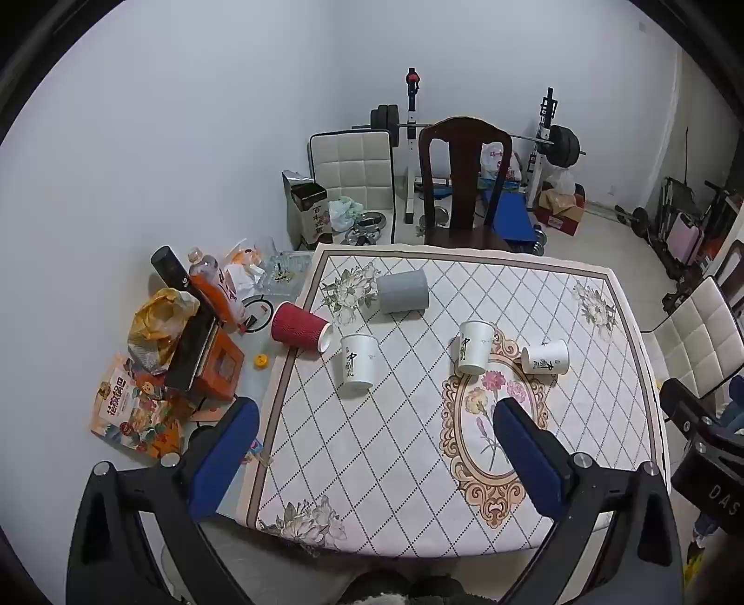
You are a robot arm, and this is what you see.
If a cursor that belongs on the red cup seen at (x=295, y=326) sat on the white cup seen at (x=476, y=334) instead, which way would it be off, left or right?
right
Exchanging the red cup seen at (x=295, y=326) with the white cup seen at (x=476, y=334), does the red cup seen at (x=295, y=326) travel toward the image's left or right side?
right
